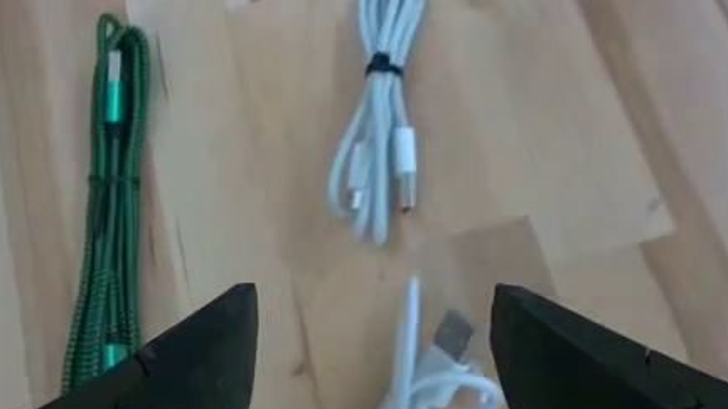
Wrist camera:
### Figure out whether pixel (x=10, y=280) or pixel (x=112, y=379) is nearer the camera.
(A) pixel (x=112, y=379)
(B) pixel (x=10, y=280)
A

### I'd like to know the distance between pixel (x=337, y=216) and pixel (x=663, y=377).
(A) 7.4 cm
(B) 14.7 cm
(C) 29.4 cm
B

### For the log: distance between pixel (x=169, y=91) and pixel (x=10, y=280)?
(A) 22.2 cm
(B) 10.4 cm
B

### Pixel (x=590, y=53) is how far from pixel (x=49, y=29)?
(A) 96.5 cm
(B) 195.2 cm
(C) 23.6 cm
(D) 47.7 cm
C

### How far off is pixel (x=663, y=377) from whoever took this picture?
(A) 3.5 cm
(B) 25.9 cm
(C) 6.9 cm
(D) 13.3 cm
C

